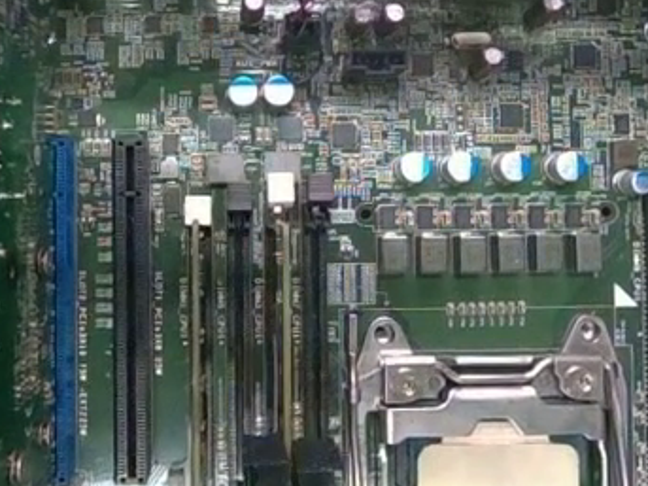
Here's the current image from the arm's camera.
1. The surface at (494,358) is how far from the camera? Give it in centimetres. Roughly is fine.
21 centimetres
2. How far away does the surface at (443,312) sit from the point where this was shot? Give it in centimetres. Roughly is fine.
21 centimetres
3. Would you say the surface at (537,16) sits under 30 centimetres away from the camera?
yep
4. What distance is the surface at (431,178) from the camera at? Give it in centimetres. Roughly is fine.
21 centimetres
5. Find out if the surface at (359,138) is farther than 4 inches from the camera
yep
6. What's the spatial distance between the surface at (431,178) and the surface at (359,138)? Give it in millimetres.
22 millimetres
